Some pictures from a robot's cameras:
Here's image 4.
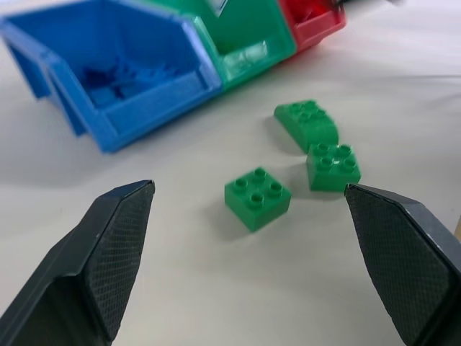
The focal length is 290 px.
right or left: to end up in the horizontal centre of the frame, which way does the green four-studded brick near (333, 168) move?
Left.
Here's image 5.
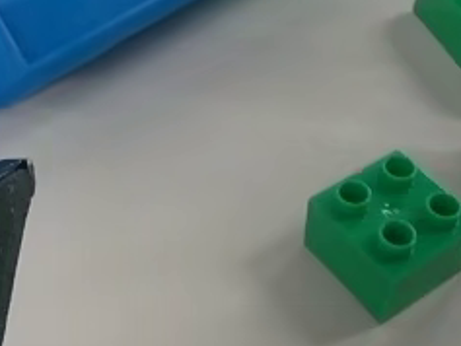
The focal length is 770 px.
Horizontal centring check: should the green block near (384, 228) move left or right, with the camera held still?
Left.
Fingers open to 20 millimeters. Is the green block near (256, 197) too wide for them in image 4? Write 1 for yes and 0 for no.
1
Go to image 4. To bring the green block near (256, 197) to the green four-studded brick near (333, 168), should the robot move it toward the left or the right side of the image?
Right.
